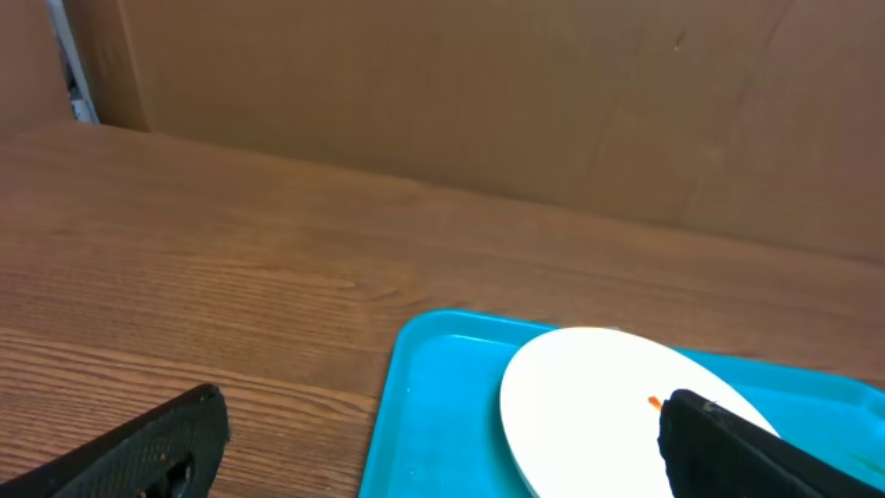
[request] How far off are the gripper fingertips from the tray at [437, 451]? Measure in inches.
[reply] approx 7.7in
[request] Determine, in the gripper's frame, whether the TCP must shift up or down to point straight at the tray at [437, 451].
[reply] In gripper coordinates, the vertical direction toward the tray at [437, 451] is down.
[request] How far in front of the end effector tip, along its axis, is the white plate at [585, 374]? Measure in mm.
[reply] 193mm forward.
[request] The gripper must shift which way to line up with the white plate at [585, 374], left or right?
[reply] My answer: right.
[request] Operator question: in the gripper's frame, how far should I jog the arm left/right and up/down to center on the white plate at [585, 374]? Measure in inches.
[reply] It's 4.2in right and 6.4in down in the gripper's frame.
